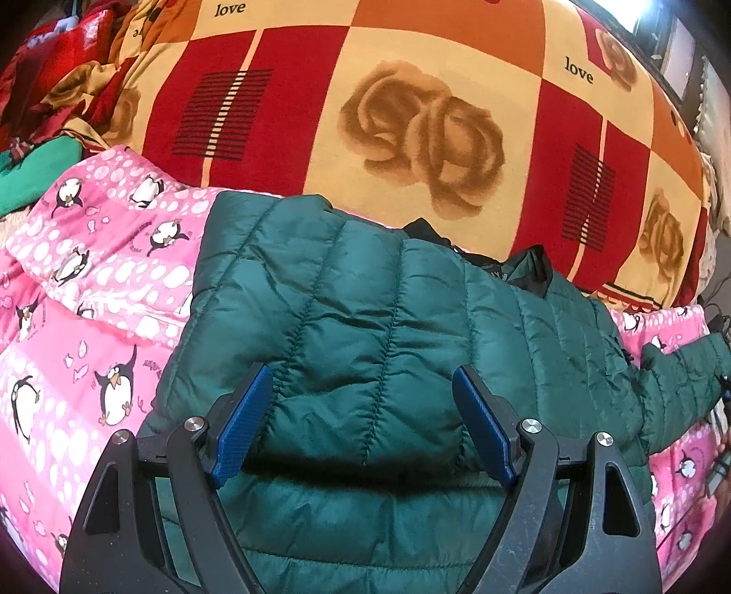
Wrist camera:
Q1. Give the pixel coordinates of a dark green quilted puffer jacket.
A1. (366,310)

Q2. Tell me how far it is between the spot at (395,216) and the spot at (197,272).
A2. 22.5cm

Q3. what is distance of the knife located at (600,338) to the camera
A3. Not in this picture

